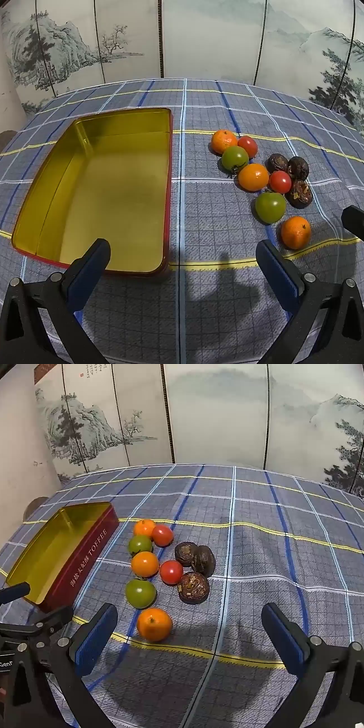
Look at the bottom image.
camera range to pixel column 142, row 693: 115 mm.
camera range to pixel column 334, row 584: 182 mm.
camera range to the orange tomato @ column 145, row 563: 221 mm.
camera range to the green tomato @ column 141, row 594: 188 mm.
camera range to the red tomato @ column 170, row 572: 211 mm.
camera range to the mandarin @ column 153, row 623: 162 mm.
